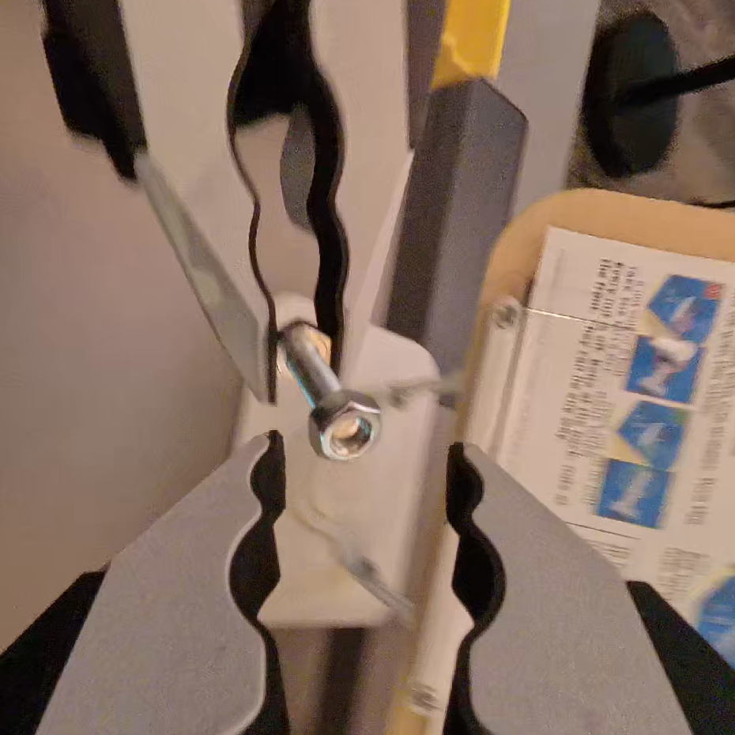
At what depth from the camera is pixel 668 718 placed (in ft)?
0.215

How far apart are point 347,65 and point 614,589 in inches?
5.40

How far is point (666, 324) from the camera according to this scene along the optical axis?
0.332m

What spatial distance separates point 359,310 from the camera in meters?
0.180

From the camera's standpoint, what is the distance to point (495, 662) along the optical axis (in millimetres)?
73

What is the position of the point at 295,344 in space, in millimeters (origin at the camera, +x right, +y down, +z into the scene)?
(-19, -4, 173)

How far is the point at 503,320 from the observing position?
0.327 m

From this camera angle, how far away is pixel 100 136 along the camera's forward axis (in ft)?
0.582

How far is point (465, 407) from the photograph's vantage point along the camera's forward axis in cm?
32.7

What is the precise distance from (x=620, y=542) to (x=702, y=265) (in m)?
0.144

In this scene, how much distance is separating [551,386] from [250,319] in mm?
204

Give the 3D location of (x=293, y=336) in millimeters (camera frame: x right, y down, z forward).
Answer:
(-19, -7, 174)

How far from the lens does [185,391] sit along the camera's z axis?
40.5 cm

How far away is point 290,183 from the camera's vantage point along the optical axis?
0.430 meters

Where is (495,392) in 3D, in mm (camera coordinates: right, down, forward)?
(63, 14, 313)
